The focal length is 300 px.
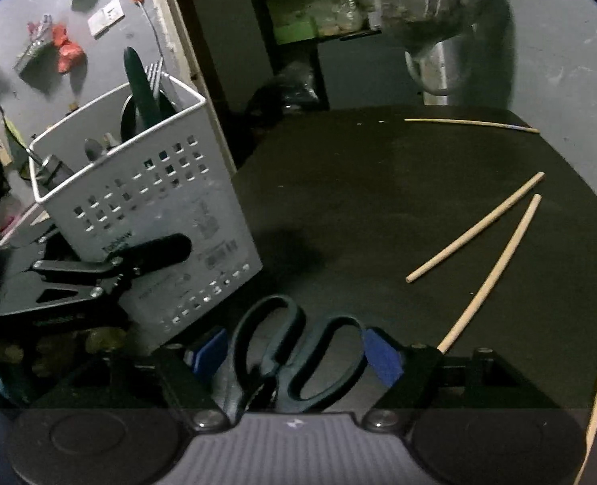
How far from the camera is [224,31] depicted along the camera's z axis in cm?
161.0

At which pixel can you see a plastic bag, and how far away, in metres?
(441, 62), 0.627 metres

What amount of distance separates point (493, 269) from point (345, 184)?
7.42 inches

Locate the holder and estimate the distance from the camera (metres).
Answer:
(152, 207), 0.166 metres

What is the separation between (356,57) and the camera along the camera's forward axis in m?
0.987

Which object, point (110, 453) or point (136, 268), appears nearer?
point (110, 453)

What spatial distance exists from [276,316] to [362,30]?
6.621 ft

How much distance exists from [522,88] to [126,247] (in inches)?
24.56

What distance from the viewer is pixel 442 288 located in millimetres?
192

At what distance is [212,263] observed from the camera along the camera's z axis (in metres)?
0.210

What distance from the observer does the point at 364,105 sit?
3.685 feet

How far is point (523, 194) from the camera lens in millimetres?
246

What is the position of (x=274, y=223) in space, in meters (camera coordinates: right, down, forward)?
(-0.025, -0.019, 0.300)

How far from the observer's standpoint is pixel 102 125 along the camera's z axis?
7.28 inches

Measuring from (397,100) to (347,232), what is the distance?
105.6 cm

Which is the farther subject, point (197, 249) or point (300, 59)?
point (300, 59)

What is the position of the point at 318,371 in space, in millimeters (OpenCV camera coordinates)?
(12, 78, 169)

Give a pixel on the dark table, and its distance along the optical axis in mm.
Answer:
(353, 190), 315 mm

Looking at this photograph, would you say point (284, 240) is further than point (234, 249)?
Yes

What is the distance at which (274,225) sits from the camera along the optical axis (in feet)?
0.980
